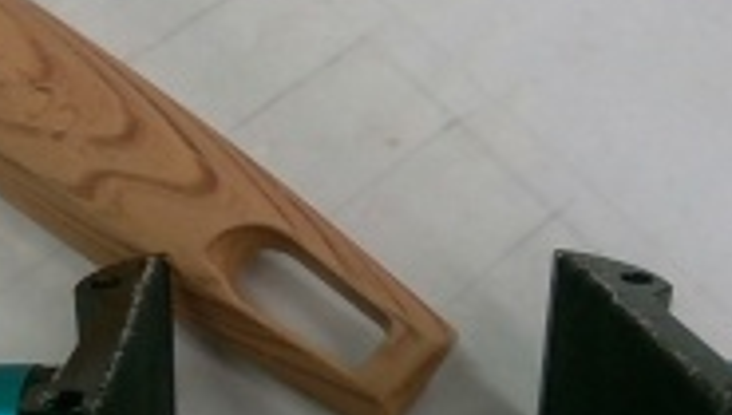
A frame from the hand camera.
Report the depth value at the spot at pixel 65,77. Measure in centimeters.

10.7

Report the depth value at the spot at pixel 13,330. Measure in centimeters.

10.7

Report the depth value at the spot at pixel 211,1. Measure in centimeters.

13.5

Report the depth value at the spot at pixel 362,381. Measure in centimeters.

10.2

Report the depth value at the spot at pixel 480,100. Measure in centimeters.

13.1

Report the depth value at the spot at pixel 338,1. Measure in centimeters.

13.7

